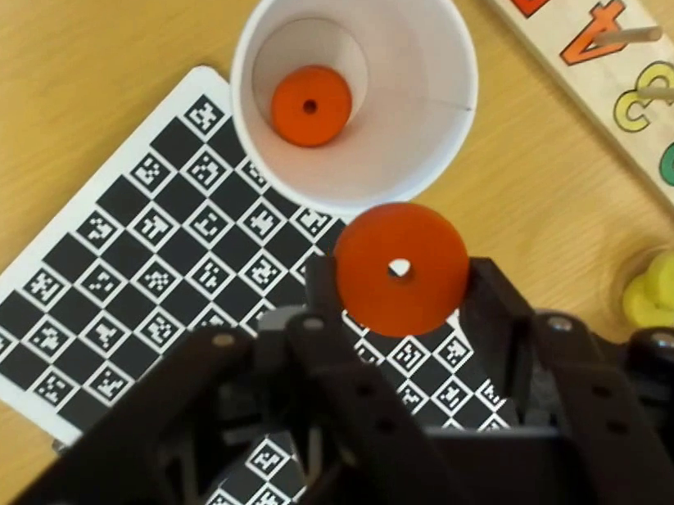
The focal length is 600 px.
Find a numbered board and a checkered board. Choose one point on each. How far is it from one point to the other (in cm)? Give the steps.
Numbered board: at (557, 16), depth ~ 30.9 cm
Checkered board: at (171, 252), depth ~ 31.5 cm
Gap in the image plane ~ 23.4 cm
Depth gap = 31.5 - 30.9 = 0.6 cm
Total distance = sqrt(gap in the image plane**2 + depth gap**2) = sqrt(23.4**2 + 0.6**2) = 23.4 cm
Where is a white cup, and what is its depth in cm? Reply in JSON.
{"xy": [357, 16], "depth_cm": 26.8}
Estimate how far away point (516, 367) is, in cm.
13.3
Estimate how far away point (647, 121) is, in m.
0.330
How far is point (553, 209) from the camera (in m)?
0.349
